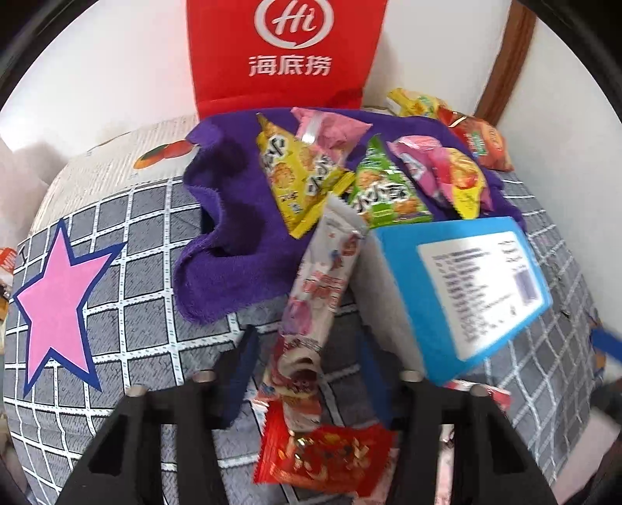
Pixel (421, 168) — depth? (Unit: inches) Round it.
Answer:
roughly 8in
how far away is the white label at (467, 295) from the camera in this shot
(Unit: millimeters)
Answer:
roughly 104mm
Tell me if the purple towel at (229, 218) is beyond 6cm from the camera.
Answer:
yep
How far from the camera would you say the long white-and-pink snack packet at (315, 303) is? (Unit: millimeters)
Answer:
roughly 115mm
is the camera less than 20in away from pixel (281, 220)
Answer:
yep
